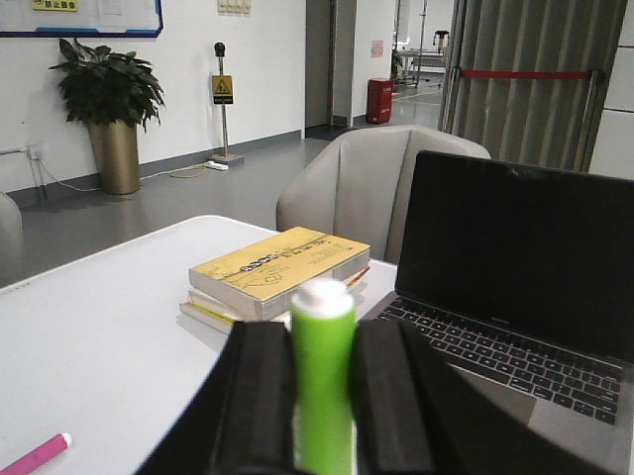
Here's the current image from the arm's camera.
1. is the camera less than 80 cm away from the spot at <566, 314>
Yes
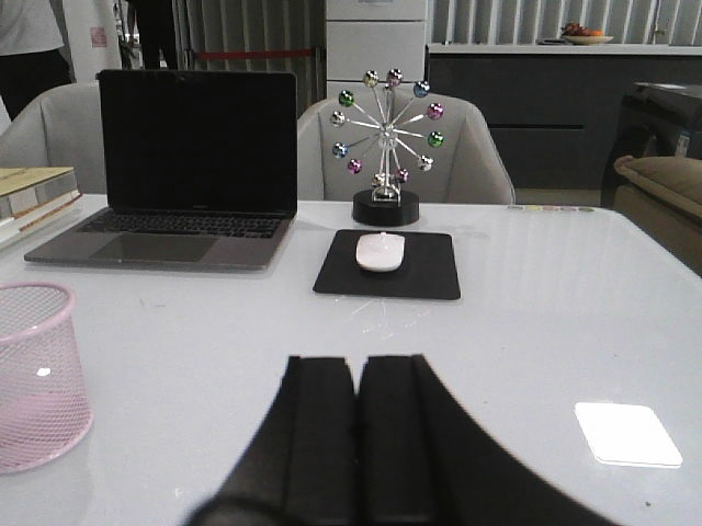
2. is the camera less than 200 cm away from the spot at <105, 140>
Yes
